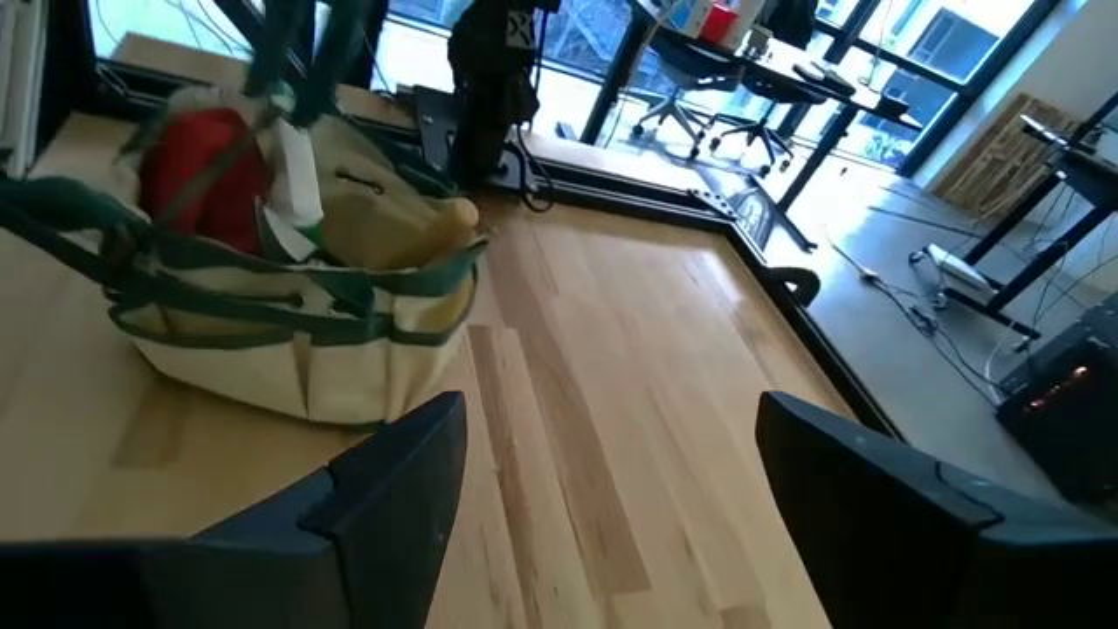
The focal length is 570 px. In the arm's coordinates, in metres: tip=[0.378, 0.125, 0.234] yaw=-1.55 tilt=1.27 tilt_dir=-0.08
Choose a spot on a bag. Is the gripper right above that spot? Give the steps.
Bag: at (299, 299)
Where the gripper would land: below the picture
Gap right in the picture ≈ -0.109 m
Gap up in the picture ≈ 0.142 m
Picture right, in the arm's axes = (cos(yaw), sin(yaw)) = (cos(-1.55), sin(-1.55)) = (0.021, -1.000)
Picture up, in the arm's axes = (-sin(yaw), cos(yaw)) = (1.000, 0.021)
Move = gap right · picture right + gap up · picture up = -0.109 · (0.021, -1.000) + 0.142 · (1.000, 0.021) = (0.140, 0.112) m
New position = tip + move = (0.378, 0.125) + (0.140, 0.112) = (0.518, 0.237) m
Distance to move = √(0.140² + 0.112²) = 0.179 m
Lined up (within 0.02 m)? 0.179 ≥ 0.02, so no
